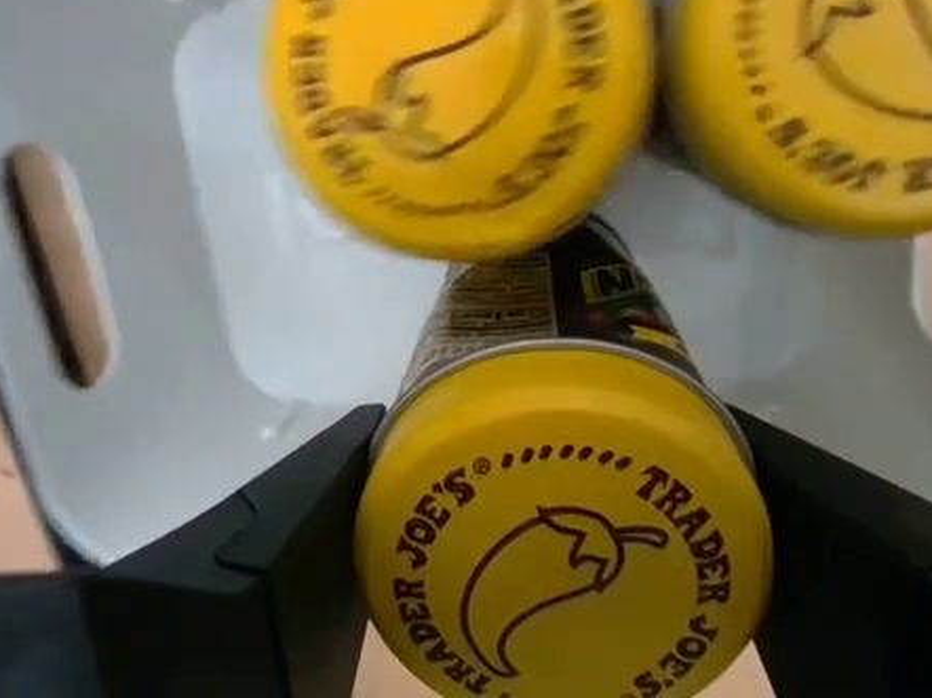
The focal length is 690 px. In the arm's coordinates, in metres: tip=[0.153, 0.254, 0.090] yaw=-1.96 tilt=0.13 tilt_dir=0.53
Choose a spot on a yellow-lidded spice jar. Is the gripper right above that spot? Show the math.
Yellow-lidded spice jar: pixel (564, 519)
Where the gripper would land: (536, 444)
Error right in the image ~ 0.003 m
Error up in the image ~ 0.008 m (as if seen from straight overhead; perspective puts the point's pixel below the landing spot)
Image right, in the arm's axes = (cos(yaw), sin(yaw)) = (cos(-1.96), sin(-1.96)) = (-0.379, -0.925)
Image up, in the arm's axes = (-sin(yaw), cos(yaw)) = (0.925, -0.379)
Move = error right * image right + error up * image up = 0.003 * (-0.379, -0.925) + 0.008 * (0.925, -0.379) = (0.006, -0.006) m
Target = tip + move = (0.153, 0.254) + (0.006, -0.006) = (0.159, 0.248) m
Length of the move = sqrt(0.006**2 + (-0.006)**2) = 0.008 m
Lined up (within 0.02 m)? 0.008 < 0.02, so yes
